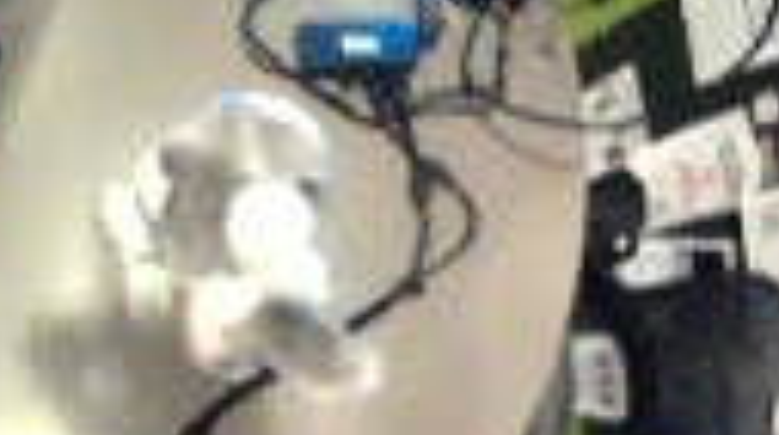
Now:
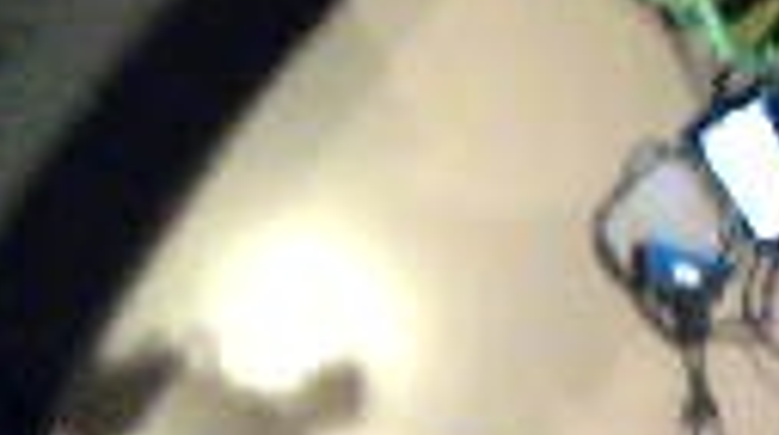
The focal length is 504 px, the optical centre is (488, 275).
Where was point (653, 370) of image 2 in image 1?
[328, 152]
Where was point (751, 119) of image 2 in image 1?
out of view
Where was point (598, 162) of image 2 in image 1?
out of view
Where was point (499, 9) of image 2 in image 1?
out of view
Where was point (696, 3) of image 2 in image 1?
out of view
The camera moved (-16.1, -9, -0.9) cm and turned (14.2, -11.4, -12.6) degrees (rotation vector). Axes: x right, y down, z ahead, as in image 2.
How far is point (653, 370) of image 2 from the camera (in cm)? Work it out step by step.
In image 1: (328, 152)
Lens distortion: too large to triangulate
Depth ~ 38.0 cm
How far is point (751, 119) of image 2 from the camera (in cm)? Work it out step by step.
In image 1: out of view, so can't triangulate
Depth ~ 36.8 cm
